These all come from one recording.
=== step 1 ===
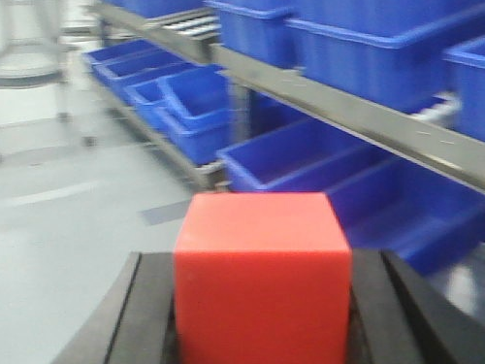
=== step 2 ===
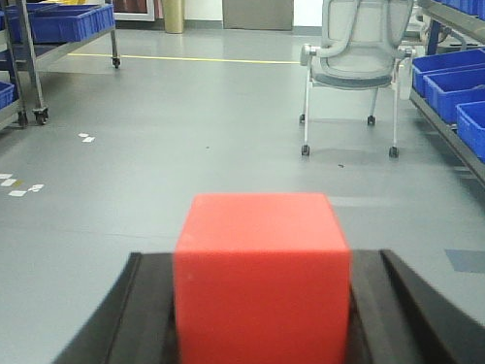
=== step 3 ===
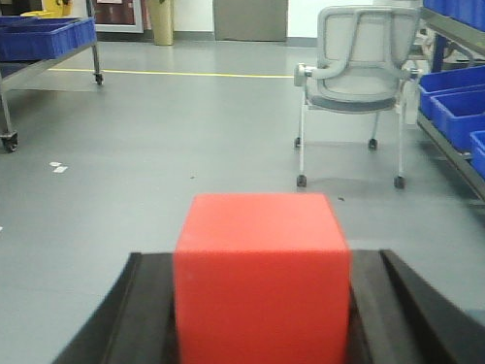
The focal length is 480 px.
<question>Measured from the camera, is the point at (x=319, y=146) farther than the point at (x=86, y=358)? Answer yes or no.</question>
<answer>yes</answer>
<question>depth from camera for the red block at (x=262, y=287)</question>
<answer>90 mm</answer>
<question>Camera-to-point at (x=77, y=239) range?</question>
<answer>1923 mm</answer>
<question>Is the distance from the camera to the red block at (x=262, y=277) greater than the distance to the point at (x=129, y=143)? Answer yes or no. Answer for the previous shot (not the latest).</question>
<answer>no</answer>
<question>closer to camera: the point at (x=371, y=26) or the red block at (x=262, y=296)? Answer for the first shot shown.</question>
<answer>the red block at (x=262, y=296)</answer>
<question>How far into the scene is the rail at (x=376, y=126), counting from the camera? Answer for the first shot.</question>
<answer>1066 mm</answer>
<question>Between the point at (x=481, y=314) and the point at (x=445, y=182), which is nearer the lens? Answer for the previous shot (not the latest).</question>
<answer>the point at (x=481, y=314)</answer>
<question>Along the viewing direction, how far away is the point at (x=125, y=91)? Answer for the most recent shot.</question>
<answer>3704 mm</answer>
